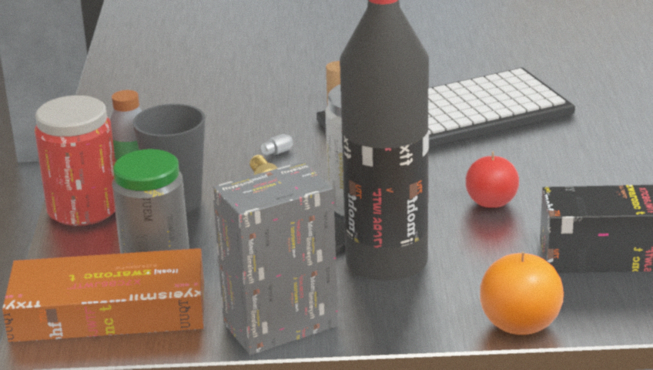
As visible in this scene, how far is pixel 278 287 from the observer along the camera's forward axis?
1320 millimetres

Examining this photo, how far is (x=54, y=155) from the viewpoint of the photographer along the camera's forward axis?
4.980 feet

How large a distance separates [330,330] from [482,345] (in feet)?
0.491

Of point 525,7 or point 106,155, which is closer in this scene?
point 106,155

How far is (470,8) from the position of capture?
6.837 feet

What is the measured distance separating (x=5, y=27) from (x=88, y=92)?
145.6 centimetres

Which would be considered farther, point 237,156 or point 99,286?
point 237,156

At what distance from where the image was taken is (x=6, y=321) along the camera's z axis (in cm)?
136.0

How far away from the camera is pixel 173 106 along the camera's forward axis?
1.586m

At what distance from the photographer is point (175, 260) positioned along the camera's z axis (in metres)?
1.419

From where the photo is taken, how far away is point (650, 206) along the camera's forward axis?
1429 mm

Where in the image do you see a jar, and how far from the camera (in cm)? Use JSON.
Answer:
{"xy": [149, 202], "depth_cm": 142.7}

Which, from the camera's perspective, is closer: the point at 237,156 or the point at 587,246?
the point at 587,246

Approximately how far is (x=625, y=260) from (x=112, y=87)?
30.43 inches

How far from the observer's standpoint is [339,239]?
150.6 cm

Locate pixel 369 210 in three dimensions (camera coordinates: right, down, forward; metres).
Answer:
(0.043, 0.026, 1.411)

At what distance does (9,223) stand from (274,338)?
194.5cm

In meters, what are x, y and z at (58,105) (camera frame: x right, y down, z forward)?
(-0.297, -0.087, 1.543)
